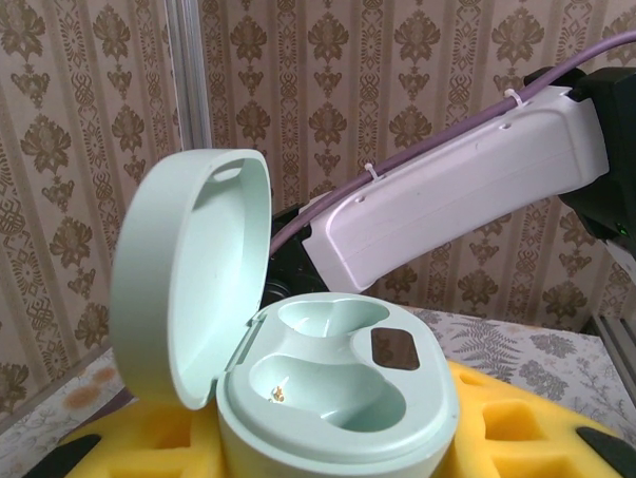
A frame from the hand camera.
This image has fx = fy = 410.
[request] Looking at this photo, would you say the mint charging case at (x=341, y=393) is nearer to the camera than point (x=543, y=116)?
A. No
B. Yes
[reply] B. Yes
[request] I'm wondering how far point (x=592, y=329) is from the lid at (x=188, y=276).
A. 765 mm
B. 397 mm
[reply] A. 765 mm
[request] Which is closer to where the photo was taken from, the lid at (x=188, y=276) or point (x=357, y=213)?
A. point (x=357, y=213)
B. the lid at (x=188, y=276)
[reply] B. the lid at (x=188, y=276)
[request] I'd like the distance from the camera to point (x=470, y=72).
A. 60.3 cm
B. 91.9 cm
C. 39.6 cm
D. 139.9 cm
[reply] A. 60.3 cm
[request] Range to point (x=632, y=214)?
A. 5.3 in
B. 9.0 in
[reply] B. 9.0 in
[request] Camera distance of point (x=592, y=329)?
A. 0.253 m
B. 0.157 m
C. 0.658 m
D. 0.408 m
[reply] C. 0.658 m
